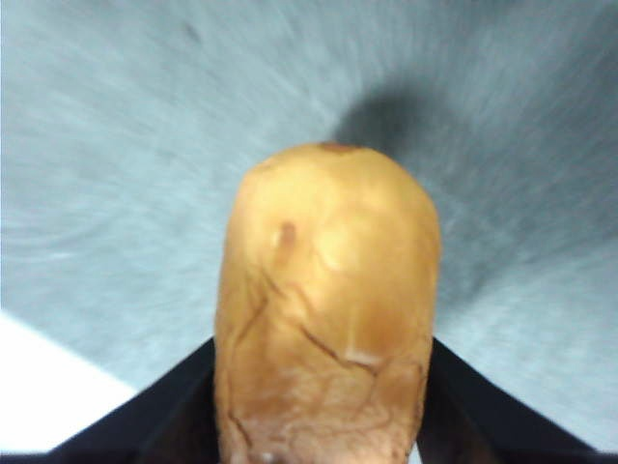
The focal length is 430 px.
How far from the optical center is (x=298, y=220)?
81 millimetres

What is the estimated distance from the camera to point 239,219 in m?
0.091

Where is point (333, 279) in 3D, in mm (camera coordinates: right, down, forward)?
(3, 9, 79)

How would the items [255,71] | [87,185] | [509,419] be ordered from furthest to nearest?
[87,185] → [255,71] → [509,419]

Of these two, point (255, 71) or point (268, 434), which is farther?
point (255, 71)

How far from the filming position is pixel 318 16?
0.131m

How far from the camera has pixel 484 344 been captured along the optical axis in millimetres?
160

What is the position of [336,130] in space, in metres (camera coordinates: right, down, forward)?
(0.006, -0.033, 0.141)

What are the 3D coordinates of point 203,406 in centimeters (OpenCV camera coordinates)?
(-2.3, 3.6, 8.9)

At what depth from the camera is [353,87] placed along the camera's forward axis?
0.447ft

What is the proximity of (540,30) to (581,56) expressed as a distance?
0.047 ft

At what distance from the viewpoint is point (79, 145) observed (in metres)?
0.156

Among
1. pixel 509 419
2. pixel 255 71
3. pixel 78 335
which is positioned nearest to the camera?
pixel 509 419

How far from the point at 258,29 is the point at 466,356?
5.28 inches

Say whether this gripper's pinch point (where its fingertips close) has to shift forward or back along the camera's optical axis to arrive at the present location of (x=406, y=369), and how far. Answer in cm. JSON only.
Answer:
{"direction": "back", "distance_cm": 3.9}

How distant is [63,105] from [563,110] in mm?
163

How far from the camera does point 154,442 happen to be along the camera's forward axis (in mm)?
70

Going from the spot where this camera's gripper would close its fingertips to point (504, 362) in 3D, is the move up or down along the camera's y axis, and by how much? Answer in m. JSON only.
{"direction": "down", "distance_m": 0.019}

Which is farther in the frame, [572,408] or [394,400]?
[572,408]

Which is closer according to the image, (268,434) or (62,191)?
(268,434)

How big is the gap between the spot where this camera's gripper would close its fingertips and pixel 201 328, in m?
0.070

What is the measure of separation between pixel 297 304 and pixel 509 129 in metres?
0.094

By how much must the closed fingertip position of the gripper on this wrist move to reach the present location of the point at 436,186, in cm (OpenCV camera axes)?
(3.8, -4.4, 2.0)

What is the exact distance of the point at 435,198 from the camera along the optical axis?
144mm

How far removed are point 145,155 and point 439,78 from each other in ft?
0.333

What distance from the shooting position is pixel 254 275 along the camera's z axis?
83 mm

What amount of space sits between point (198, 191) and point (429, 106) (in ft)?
0.273
